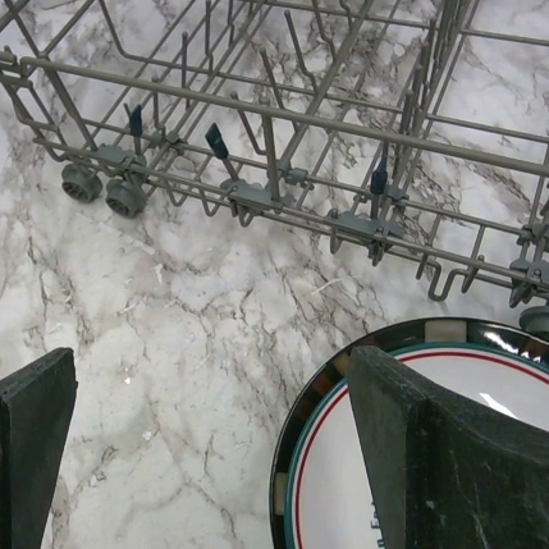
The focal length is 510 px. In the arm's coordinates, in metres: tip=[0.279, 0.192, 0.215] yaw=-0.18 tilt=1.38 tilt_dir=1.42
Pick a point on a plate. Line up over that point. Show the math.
Plate: at (328, 540)
Spot straight below the gripper: (258, 471)
Gap right in the image ≈ 0.038 m
Gap up in the image ≈ -0.043 m
Image right, in the arm's axes = (cos(yaw), sin(yaw)) = (cos(-0.18), sin(-0.18)) = (0.984, -0.179)
Image up, in the arm's axes = (-sin(yaw), cos(yaw)) = (0.179, 0.984)
Move = gap right × image right + gap up × image up = 0.038 × (0.984, -0.179) + (-0.043) × (0.179, 0.984) = (0.030, -0.049) m
Target = tip + move = (0.279, 0.192) + (0.030, -0.049) = (0.309, 0.143) m
Length of the move = √(0.030² + (-0.049)²) = 0.057 m
Lined up before moving (within 0.02 m)? 0.057 ≥ 0.02, so no
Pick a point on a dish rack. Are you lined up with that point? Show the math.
Dish rack: at (351, 154)
Spot straight below the gripper: (258, 471)
Gap right in the image ≈ 0.089 m
Gap up in the image ≈ 0.258 m
Image right, in the arm's axes = (cos(yaw), sin(yaw)) = (cos(-0.18), sin(-0.18)) = (0.984, -0.179)
Image up, in the arm's axes = (-sin(yaw), cos(yaw)) = (0.179, 0.984)
Move = gap right × image right + gap up × image up = 0.089 × (0.984, -0.179) + 0.258 × (0.179, 0.984) = (0.134, 0.238) m
Target = tip + move = (0.279, 0.192) + (0.134, 0.238) = (0.413, 0.430) m
Length of the move = √(0.134² + 0.238²) = 0.273 m
Lined up (within 0.02 m)? 0.273 ≥ 0.02, so no
